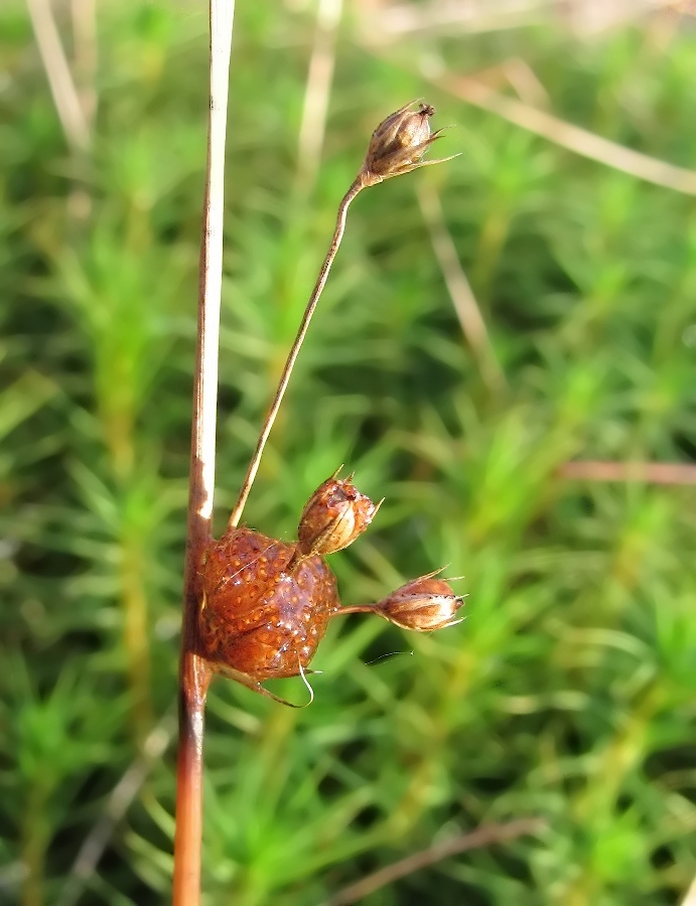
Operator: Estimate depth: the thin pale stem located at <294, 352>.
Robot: approx. 1.8 in
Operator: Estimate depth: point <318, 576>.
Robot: approx. 2.0 in
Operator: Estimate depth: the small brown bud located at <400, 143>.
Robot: approx. 1.8 in
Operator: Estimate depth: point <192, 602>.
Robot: approx. 1.9 in
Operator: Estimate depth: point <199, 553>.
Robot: approx. 1.9 in
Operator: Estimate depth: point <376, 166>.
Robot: approx. 1.9 in
